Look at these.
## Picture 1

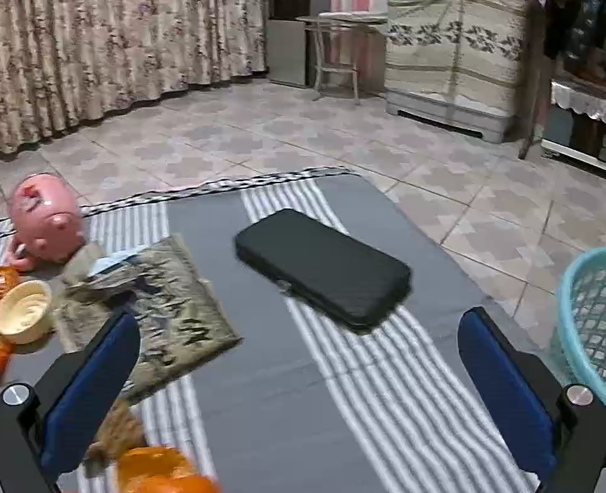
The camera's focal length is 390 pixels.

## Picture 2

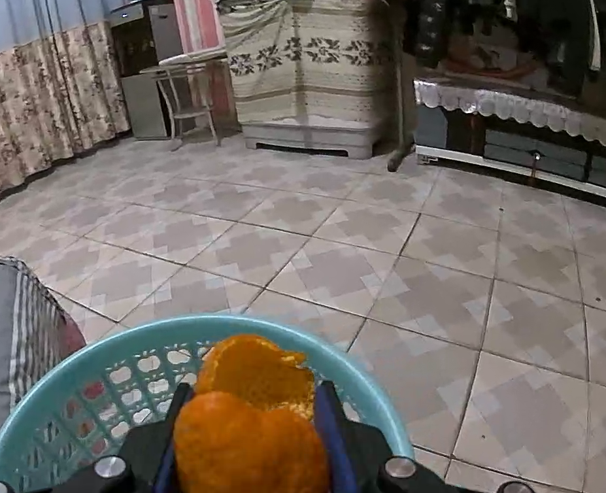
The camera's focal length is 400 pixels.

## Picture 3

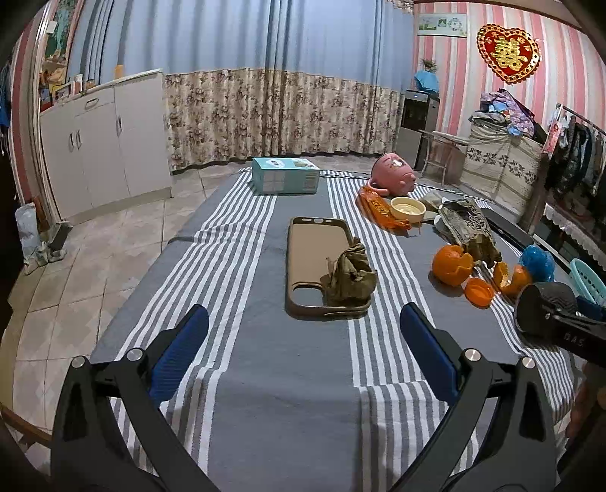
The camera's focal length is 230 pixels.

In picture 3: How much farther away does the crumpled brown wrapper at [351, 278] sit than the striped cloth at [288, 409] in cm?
roughly 7.4 cm
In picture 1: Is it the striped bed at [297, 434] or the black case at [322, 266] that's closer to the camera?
the striped bed
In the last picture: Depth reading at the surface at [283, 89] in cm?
roughly 197.3 cm
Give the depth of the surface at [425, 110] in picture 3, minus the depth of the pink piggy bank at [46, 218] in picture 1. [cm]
192.3 cm
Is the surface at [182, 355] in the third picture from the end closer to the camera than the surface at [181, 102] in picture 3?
yes
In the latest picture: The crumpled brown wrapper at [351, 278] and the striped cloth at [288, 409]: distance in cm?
roughly 11.4 cm
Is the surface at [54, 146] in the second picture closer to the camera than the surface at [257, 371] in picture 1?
no
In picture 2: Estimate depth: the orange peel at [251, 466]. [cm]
roughly 7.7 cm
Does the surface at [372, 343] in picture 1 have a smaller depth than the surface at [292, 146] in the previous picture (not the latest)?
yes
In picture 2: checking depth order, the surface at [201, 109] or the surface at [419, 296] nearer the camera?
the surface at [419, 296]
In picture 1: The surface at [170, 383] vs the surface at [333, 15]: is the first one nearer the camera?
yes
